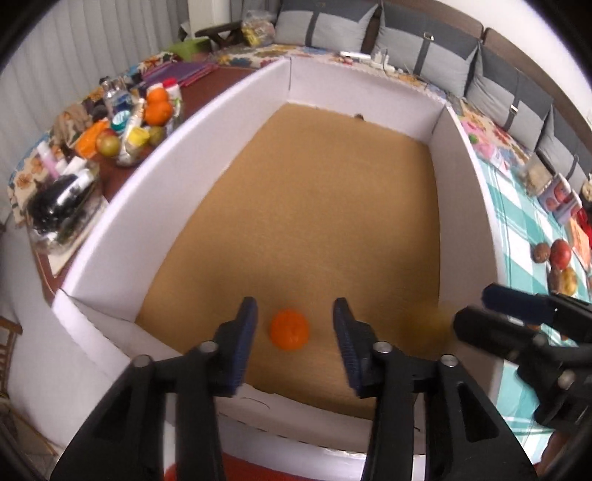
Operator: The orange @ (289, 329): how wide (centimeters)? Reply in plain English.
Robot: The true width of the orange @ (289, 329) is 3.4 cm.
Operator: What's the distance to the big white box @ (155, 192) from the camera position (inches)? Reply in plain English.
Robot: The camera is separated from the big white box @ (155, 192) by 6.5 in.
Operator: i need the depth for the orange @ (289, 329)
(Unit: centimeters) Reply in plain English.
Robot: The depth of the orange @ (289, 329) is 17.3 cm.
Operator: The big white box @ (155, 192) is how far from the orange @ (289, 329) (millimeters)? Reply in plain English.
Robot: A string stretched from the orange @ (289, 329) to the big white box @ (155, 192) would measure 159 mm.
